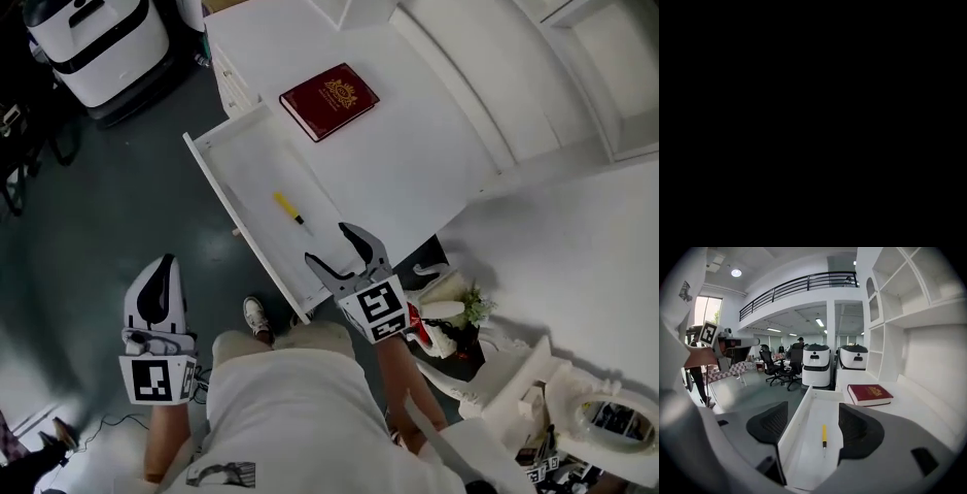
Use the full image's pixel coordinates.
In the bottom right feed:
Work out which of the drawer at (x=795, y=421) and pixel (x=818, y=365) is closer to the camera.
Options: pixel (x=818, y=365) | the drawer at (x=795, y=421)
-> the drawer at (x=795, y=421)
How much greater is the camera distance to pixel (x=748, y=397) than to pixel (x=851, y=395)?
Options: 11.9ft | 22.2ft | 6.4ft | 3.4ft
-> 3.4ft
Range to pixel (x=759, y=330)?
Options: 60.6ft | 14.7ft | 7.2ft | 29.9ft
-> 14.7ft
Need the camera-distance difference: pixel (x=783, y=382) minus the screwdriver at (x=824, y=437).
Options: 5.7ft | 11.4ft
-> 5.7ft
ok so pixel (x=791, y=305) and pixel (x=830, y=410), which one is further away from the camera in this shot
Options: pixel (x=791, y=305) | pixel (x=830, y=410)
-> pixel (x=791, y=305)
